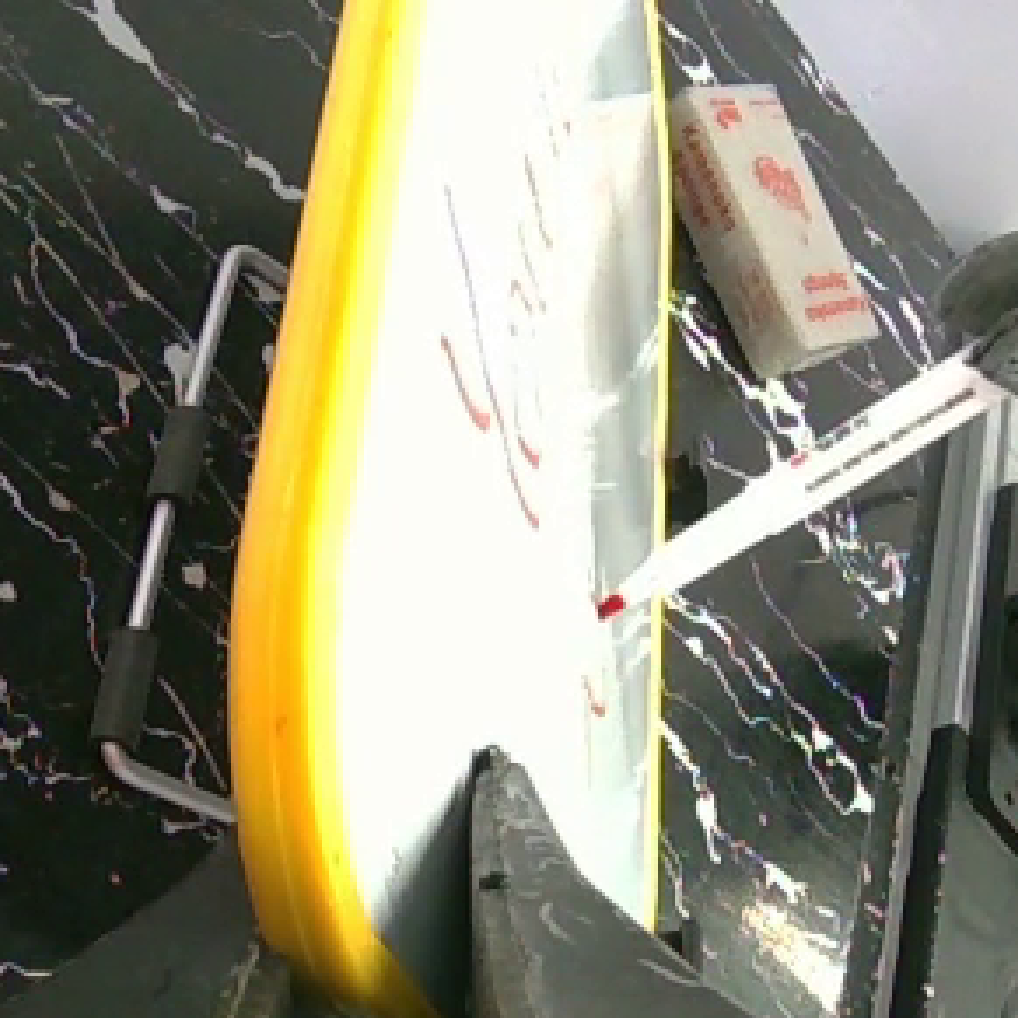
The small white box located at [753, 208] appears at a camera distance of 52.1cm.
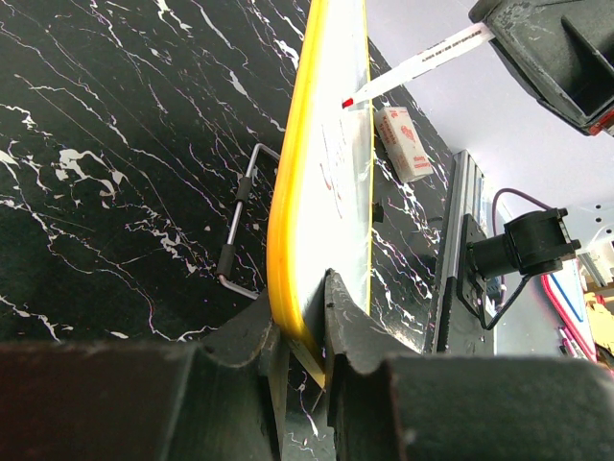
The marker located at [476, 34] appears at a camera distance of 18.3cm.
